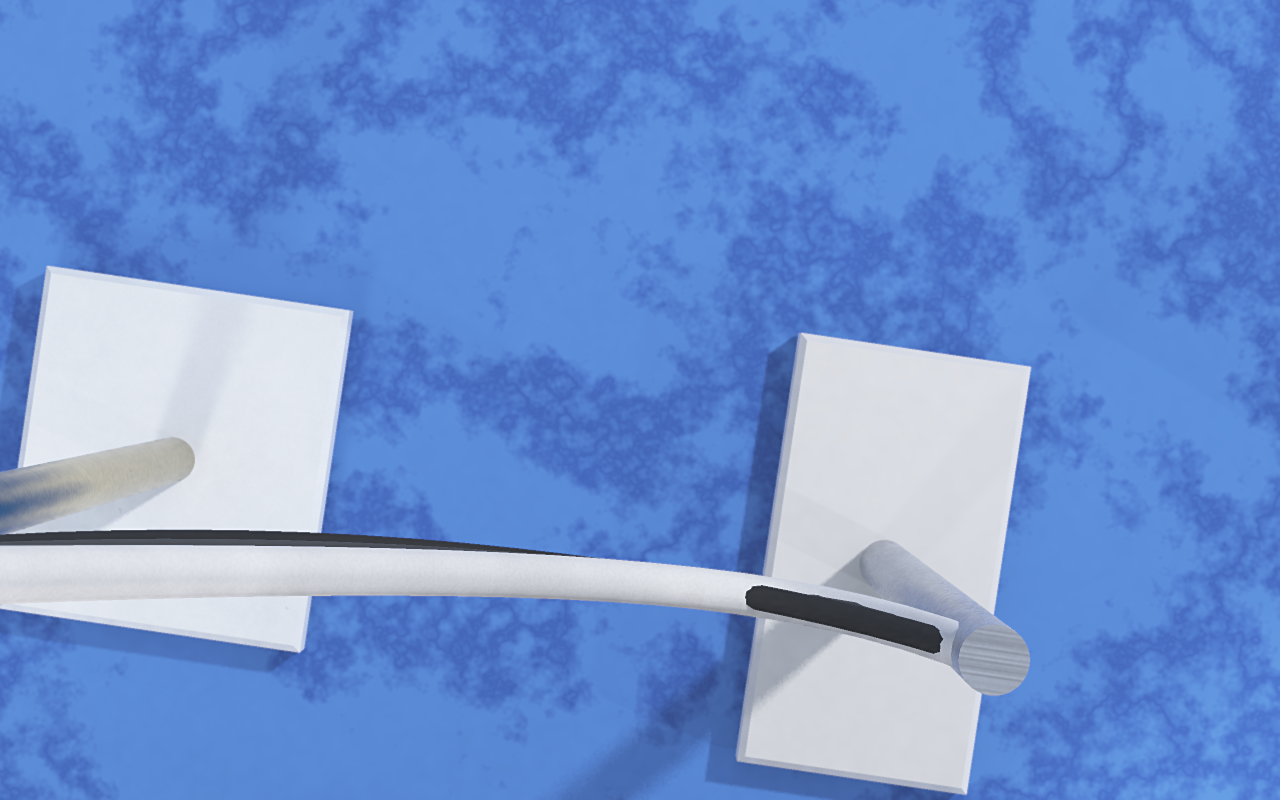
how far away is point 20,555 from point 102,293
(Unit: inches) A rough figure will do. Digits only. 14
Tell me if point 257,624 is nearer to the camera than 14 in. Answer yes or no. no
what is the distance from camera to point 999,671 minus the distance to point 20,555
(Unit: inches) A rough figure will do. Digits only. 4
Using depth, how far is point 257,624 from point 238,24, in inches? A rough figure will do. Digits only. 7
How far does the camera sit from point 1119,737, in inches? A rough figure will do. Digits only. 32
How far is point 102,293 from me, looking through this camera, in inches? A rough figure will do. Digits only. 32
